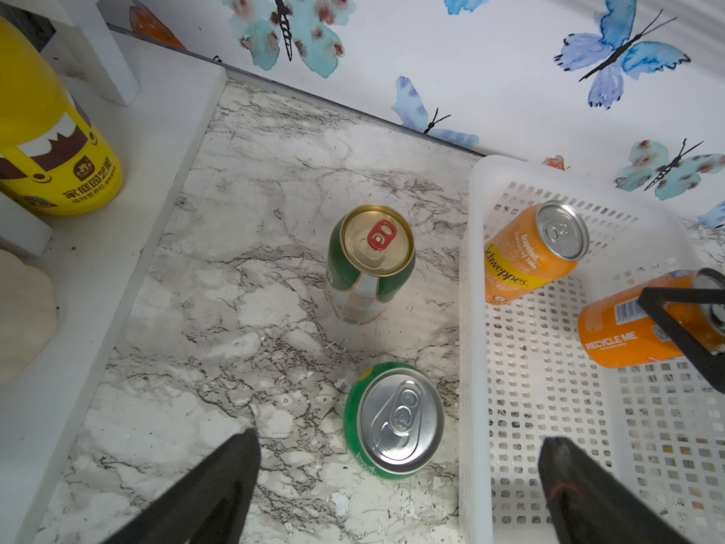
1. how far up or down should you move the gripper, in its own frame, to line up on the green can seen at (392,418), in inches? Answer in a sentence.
The gripper's vertical error to the green can seen at (392,418), expressed in its own frame, is 2.3 in down.
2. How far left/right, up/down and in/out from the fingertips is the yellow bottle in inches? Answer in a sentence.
I'd say 9.3 in left, 2.6 in up and 6.0 in forward.
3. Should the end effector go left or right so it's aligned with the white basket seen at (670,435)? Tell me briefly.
My answer: right.
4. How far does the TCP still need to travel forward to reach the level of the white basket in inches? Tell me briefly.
5.4 in from the fingertips.
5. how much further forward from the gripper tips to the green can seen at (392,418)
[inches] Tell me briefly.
Approximately 2.4 in.
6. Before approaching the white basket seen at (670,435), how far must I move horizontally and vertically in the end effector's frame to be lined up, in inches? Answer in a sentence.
Aligning the claw with the white basket seen at (670,435) in the end effector's frame takes 10.4 in right and 6.8 in down.
